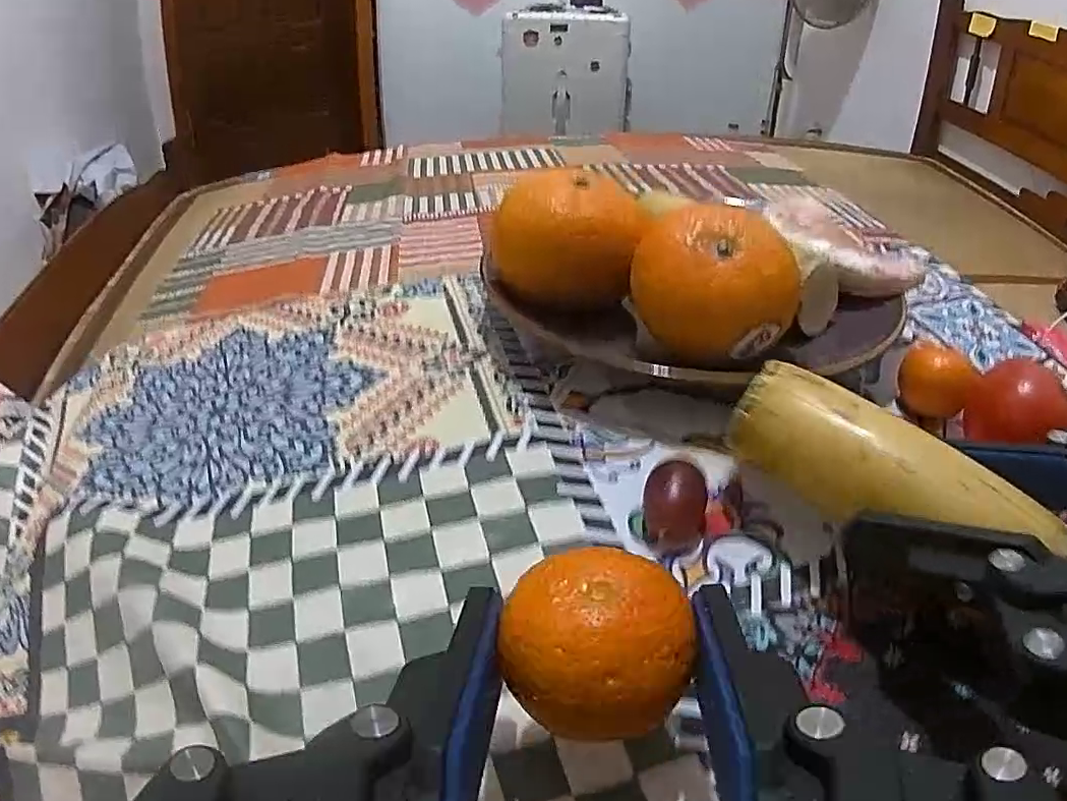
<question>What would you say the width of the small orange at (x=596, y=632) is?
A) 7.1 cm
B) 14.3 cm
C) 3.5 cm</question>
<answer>C)</answer>
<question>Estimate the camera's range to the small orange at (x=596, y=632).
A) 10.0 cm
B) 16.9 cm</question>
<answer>A)</answer>
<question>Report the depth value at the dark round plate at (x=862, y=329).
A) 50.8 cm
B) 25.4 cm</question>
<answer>B)</answer>
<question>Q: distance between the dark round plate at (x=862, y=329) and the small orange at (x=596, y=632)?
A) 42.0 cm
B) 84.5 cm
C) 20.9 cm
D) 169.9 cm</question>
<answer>C)</answer>
